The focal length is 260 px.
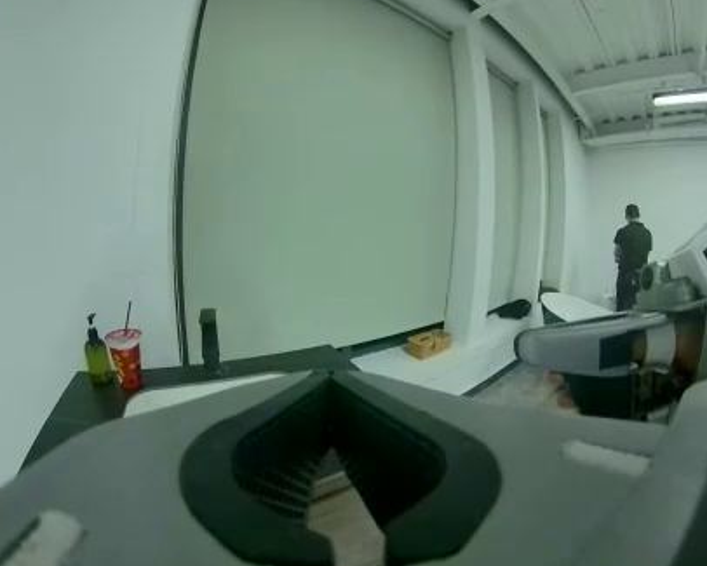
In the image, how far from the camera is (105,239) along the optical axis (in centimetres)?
52.9

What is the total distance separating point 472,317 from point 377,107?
4.379 ft

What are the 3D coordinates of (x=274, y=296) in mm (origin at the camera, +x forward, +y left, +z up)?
(1061, 327, -62)

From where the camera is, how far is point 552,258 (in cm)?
252.0

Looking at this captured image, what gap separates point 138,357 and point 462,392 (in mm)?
1740

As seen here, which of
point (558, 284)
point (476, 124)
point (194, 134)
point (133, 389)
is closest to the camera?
point (133, 389)

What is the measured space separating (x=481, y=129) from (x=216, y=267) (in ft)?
5.36

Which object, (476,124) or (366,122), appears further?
(476,124)

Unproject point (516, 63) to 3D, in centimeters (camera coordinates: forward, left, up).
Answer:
(151.1, -137.3, 168.2)

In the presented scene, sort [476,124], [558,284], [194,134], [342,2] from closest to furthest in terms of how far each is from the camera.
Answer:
[194,134] < [342,2] < [476,124] < [558,284]

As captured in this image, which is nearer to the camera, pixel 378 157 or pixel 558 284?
pixel 378 157

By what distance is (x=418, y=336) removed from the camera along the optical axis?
59.30 inches

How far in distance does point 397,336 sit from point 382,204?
77.4 cm

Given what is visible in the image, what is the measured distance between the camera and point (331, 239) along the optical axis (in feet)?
3.75

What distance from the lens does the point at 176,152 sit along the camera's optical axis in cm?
72.2

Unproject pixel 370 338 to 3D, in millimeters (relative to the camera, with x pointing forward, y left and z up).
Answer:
(1393, -89, -294)

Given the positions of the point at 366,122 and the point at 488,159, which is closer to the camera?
the point at 366,122

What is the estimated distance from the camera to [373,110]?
1107 mm

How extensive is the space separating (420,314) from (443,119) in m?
1.18

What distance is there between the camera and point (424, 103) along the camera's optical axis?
126.6cm

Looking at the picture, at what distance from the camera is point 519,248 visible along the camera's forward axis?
2.13 metres

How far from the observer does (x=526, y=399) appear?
178.6 centimetres

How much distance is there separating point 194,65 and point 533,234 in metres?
2.57
